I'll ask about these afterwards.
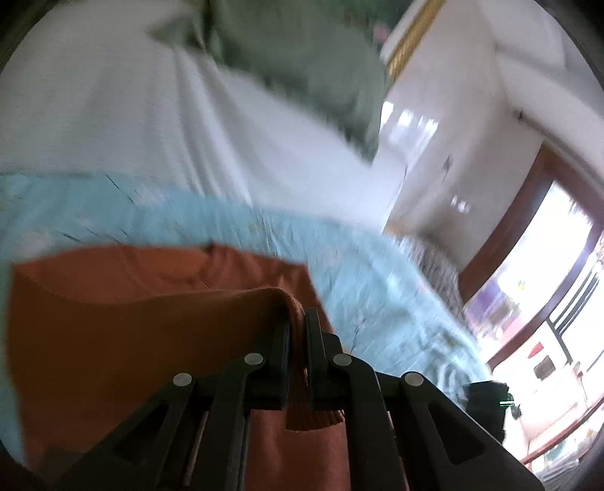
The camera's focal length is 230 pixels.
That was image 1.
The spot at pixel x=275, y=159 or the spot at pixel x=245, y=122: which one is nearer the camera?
The spot at pixel x=245, y=122 is in front.

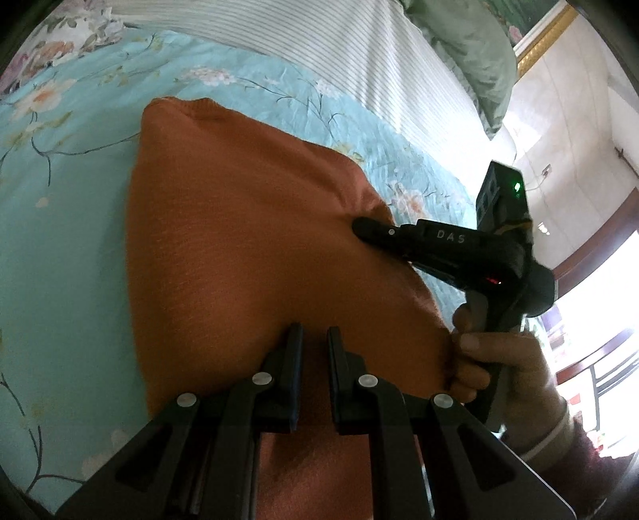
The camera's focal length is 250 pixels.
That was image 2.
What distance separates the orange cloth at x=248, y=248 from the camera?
Somewhere near 5.1 inches.

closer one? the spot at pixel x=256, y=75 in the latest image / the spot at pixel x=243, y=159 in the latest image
The spot at pixel x=243, y=159 in the latest image is closer.

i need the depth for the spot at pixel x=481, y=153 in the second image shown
26.0 inches, roughly.

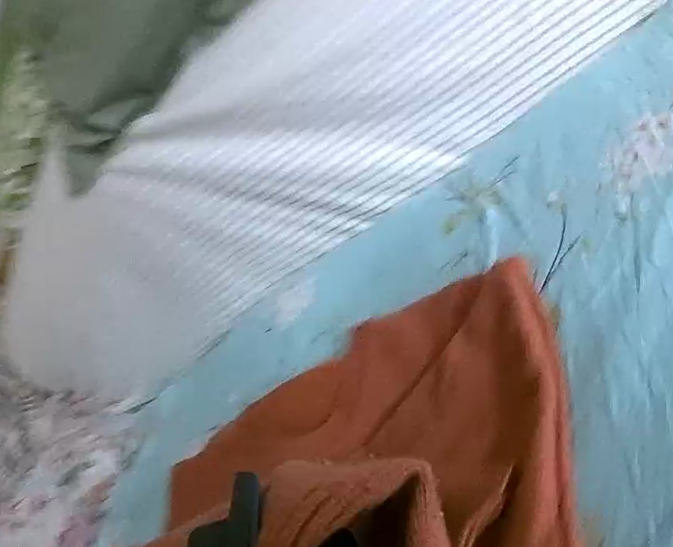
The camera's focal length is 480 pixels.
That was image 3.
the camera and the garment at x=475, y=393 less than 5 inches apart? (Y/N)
N.

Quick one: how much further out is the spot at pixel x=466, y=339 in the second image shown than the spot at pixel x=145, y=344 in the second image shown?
1.9 inches farther.

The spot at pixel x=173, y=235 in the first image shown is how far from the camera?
Around 14.5 inches.

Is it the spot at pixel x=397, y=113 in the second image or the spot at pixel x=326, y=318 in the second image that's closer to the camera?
The spot at pixel x=326, y=318 in the second image, I think.

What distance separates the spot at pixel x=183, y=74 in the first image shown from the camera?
That's 11.0 inches.

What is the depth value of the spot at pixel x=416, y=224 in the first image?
Approximately 60.9 inches.

